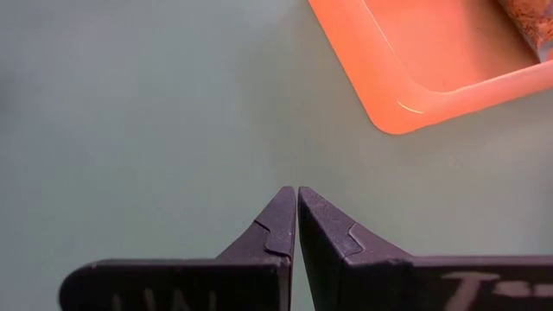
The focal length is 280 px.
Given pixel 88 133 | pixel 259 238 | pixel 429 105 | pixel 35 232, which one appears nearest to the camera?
pixel 259 238

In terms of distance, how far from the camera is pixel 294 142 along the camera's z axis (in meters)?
0.211

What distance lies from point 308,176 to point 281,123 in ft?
0.154

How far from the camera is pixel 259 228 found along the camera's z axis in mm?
72

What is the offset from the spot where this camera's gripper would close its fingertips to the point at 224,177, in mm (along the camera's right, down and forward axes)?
(-46, -4, 90)

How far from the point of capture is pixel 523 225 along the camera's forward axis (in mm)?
192

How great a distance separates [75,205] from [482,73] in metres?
0.333

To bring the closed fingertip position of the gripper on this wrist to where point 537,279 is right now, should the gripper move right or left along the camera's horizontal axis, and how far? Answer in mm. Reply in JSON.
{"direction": "right", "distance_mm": 23}

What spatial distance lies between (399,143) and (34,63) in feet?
0.989

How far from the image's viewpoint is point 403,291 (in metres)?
0.039

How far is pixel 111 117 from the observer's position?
214mm

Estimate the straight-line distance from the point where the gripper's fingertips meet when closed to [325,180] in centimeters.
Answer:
9.5

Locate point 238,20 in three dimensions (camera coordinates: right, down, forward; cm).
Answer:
(-3.3, -12.4, 25.5)

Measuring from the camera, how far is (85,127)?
211 mm

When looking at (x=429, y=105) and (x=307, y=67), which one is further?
(x=307, y=67)

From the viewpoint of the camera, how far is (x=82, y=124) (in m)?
0.211

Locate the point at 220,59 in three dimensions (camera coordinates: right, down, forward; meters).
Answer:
(-0.046, -0.083, 0.238)

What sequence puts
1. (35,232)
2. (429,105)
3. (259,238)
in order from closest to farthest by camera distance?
(259,238)
(429,105)
(35,232)

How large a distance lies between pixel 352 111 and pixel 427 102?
0.234ft

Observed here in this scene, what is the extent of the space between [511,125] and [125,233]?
11.72 inches

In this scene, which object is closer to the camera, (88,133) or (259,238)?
(259,238)

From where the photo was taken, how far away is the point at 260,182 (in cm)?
19.9

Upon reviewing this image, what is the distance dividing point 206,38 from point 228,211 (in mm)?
153

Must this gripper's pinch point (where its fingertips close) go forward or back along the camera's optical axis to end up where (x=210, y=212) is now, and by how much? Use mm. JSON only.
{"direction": "forward", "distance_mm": 81}

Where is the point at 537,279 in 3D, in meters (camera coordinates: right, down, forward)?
(0.033, 0.015, 0.036)

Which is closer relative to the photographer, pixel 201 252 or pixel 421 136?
pixel 201 252

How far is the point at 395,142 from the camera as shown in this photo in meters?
0.213
